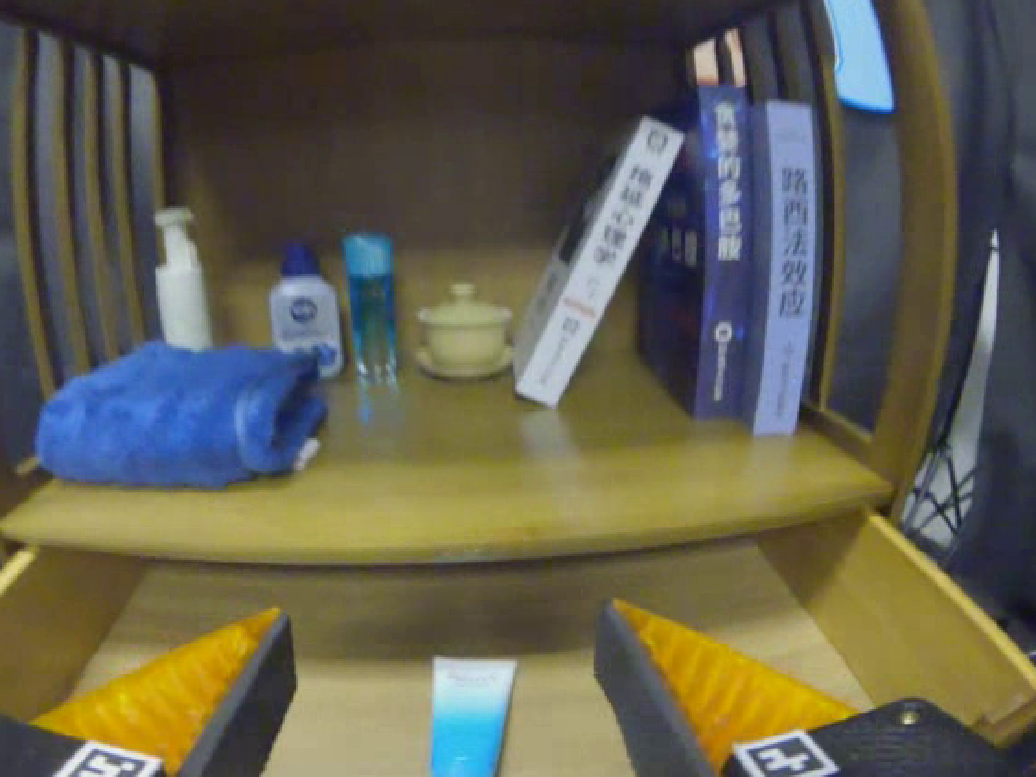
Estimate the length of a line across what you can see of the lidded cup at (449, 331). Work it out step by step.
Real size ≈ 7.9 cm
Endpoints: (416, 331), (510, 331)
Apparent size = 510 − 416 = 94 px
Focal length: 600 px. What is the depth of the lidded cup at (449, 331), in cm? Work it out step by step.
Depth = focal length × real size ÷ apparent size = 600 × 7.9 ÷ 94 = 50.4 cm
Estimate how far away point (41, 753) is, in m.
0.061
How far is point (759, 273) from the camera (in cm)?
35.6
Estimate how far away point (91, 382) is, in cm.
34.8
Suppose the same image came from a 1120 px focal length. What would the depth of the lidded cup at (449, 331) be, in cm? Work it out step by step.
Depth = focal length × real size ÷ apparent size = 1120 × 7.9 ÷ 94 = 94.1 cm
